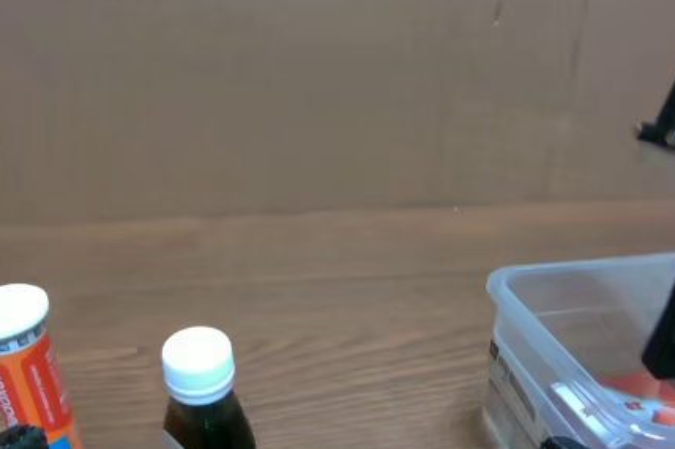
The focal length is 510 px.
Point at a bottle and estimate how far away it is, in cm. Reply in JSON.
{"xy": [205, 426], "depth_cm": 21.8}
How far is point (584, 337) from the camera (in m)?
0.327
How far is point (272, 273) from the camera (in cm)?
49.2
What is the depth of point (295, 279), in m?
0.482
